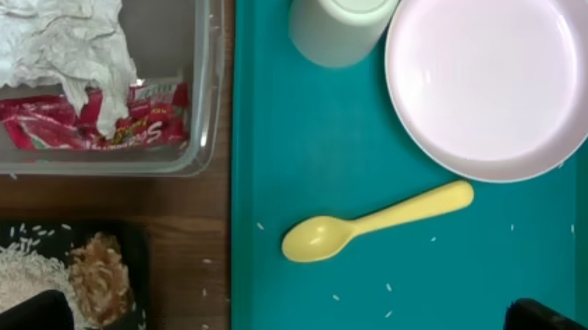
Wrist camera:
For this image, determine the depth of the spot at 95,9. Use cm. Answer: 31.6 centimeters.
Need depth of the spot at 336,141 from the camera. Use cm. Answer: 36.5 centimeters.
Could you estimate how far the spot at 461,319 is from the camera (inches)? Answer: 14.8 inches.
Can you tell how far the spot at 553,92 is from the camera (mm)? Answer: 379 millimeters.
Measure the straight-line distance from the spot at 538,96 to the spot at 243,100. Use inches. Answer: 9.7 inches.
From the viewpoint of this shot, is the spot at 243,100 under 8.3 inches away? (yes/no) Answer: No.
